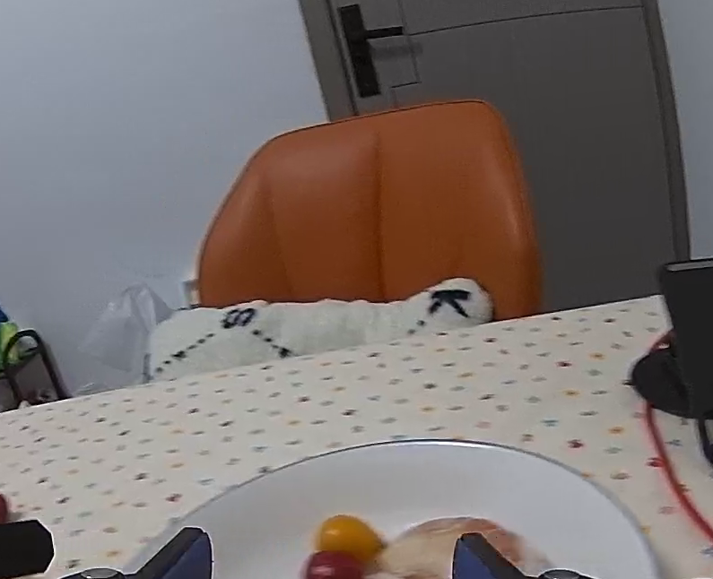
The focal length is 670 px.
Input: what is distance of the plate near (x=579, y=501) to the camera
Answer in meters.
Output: About 0.24 metres.
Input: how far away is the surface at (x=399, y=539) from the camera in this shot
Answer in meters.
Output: About 0.26 metres.
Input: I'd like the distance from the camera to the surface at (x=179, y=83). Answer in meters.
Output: About 1.67 metres.
